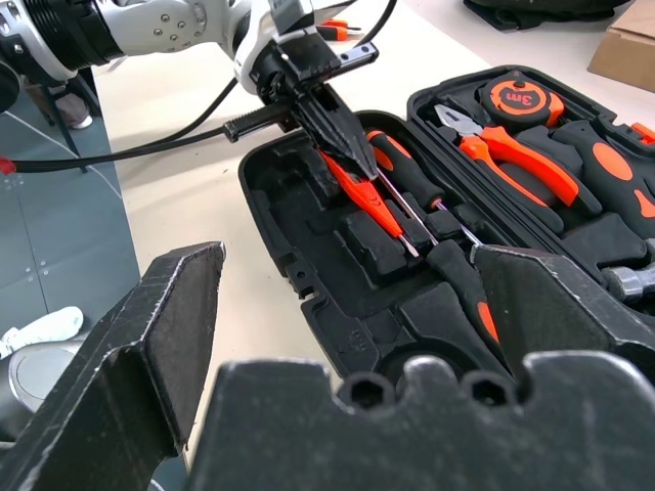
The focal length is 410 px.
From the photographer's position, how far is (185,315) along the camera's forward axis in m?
0.074

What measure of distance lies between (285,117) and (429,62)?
0.229 metres

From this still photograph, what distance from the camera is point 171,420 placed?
0.216 ft

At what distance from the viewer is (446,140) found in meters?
0.305

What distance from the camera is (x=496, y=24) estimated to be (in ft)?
1.566

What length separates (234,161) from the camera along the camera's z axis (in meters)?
0.344

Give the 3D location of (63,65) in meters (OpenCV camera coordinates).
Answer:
(-0.175, -0.118, 0.271)

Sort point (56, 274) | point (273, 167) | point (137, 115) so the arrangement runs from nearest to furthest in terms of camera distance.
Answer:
1. point (273, 167)
2. point (137, 115)
3. point (56, 274)

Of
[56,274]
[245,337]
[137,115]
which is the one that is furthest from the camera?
[56,274]

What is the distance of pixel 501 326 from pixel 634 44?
0.434 meters

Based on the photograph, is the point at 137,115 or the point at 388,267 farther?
the point at 137,115

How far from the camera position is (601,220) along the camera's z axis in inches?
10.28

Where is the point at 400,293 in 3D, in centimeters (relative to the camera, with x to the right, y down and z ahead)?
(4.5, 3.1, 25.0)

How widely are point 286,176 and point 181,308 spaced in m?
0.253

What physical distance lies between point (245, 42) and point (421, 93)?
157 mm

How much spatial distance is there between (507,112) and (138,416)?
1.130 feet

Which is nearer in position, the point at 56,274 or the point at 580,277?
the point at 580,277

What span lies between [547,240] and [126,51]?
30.5cm

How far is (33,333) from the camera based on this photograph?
110.6 cm

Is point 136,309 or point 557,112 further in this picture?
point 557,112

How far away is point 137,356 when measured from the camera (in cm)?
5.8

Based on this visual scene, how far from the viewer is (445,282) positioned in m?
0.237

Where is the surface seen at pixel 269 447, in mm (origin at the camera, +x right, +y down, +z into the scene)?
(-6, 21, 42)
